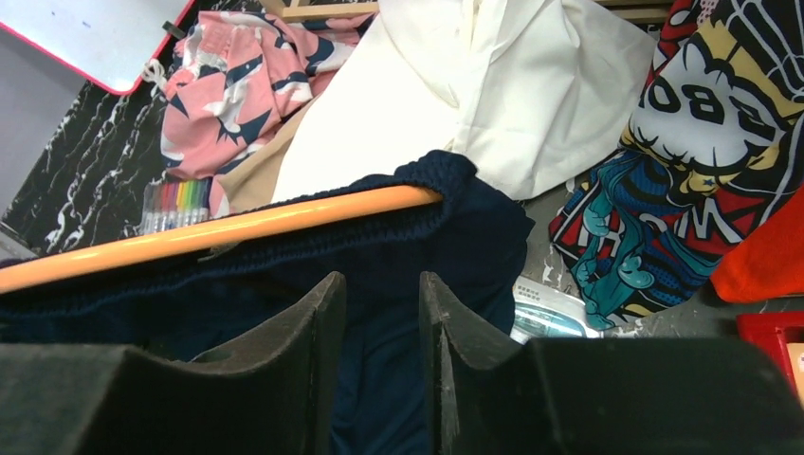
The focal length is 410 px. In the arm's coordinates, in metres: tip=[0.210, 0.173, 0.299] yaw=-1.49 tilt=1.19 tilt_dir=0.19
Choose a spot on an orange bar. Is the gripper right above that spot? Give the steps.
Orange bar: at (302, 215)
Spot straight below the gripper: (468, 329)
Error right in the picture: about -0.045 m
Error up in the picture: about 0.037 m
Picture right, in the arm's axes = (cos(yaw), sin(yaw)) = (cos(-1.49), sin(-1.49)) = (0.081, -0.997)
Picture up, in the arm's axes = (-sin(yaw), cos(yaw)) = (0.997, 0.081)
Move = error right * picture right + error up * picture up = -0.045 * (0.081, -0.997) + 0.037 * (0.997, 0.081) = (0.033, 0.048) m
New position = tip + move = (0.210, 0.173) + (0.033, 0.048) = (0.243, 0.221) m
Length of the move = sqrt(0.033^2 + 0.048^2) = 0.058 m
Lined up (within 0.02 m)? 0.058 >= 0.02, so no
